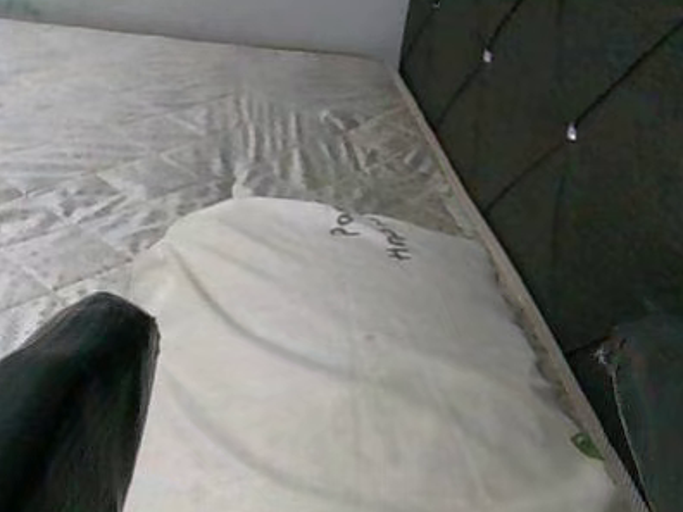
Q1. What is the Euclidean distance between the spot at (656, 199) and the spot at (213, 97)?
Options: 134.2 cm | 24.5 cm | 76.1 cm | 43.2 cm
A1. 76.1 cm

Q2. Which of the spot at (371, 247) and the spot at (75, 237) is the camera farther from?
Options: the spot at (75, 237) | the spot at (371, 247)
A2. the spot at (75, 237)

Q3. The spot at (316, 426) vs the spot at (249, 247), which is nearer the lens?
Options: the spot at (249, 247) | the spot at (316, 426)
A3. the spot at (316, 426)

